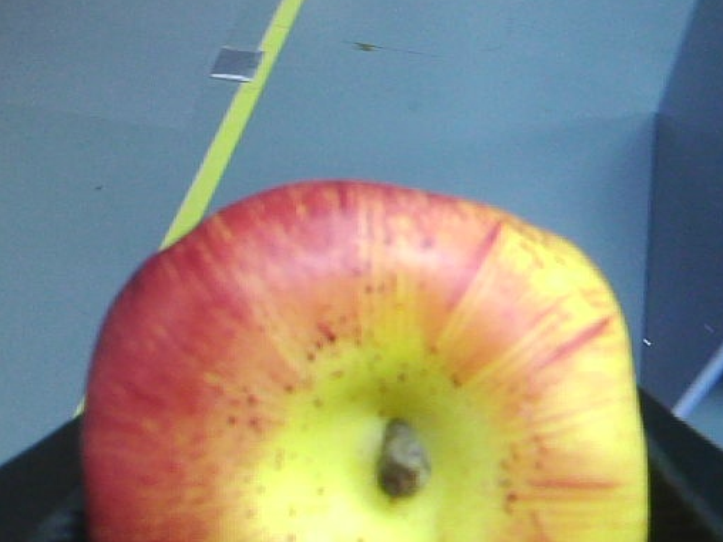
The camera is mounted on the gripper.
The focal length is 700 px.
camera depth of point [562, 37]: 1.72 metres
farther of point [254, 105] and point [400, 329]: point [254, 105]
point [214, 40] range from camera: 1.83 metres
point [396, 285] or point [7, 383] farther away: point [7, 383]
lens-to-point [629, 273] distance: 1.37 metres
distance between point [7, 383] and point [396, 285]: 1.48 metres
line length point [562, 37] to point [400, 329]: 1.80 metres
